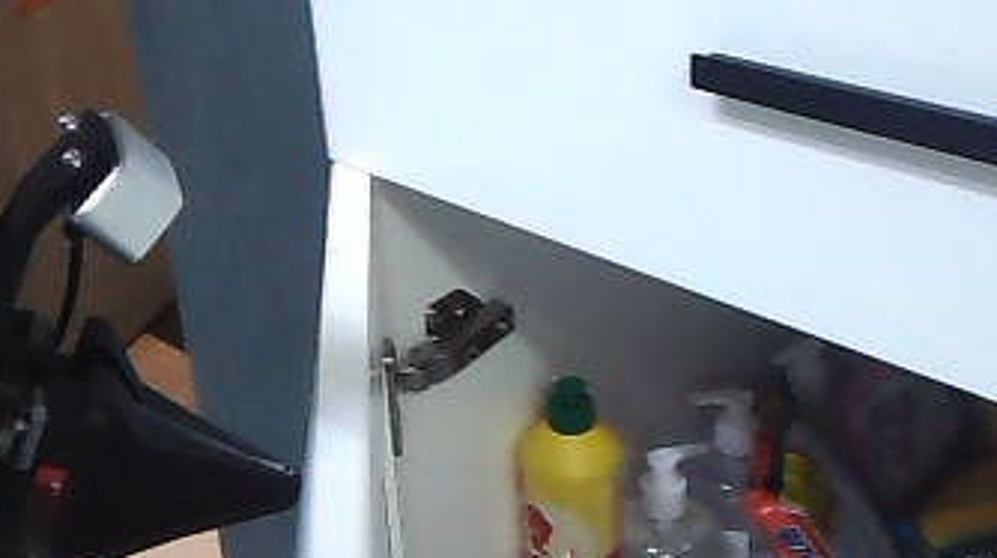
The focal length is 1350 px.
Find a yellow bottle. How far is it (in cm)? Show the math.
Position in the image: (571, 550)
Edge pixels: (520, 546), (619, 546)
Apparent size = 619 − 520 = 99 px
Physical size ≈ 5.9 cm
Distance from the camera = focal length × physical size ÷ apparent size = 1350 × 5.9 ÷ 99 = 80.5 cm
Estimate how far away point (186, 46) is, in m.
1.310
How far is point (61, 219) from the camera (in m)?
0.378
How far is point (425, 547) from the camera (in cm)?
76.7
